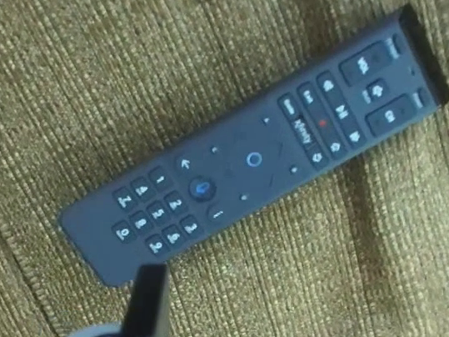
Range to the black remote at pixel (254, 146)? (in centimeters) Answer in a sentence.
The camera is separated from the black remote at pixel (254, 146) by 26.6 centimeters.

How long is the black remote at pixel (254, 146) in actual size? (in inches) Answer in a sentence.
Based on the photo, the length of the black remote at pixel (254, 146) is estimated at 7.0 inches.

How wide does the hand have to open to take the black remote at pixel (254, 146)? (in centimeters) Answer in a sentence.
For the black remote at pixel (254, 146), the width is 4.4 centimeters.

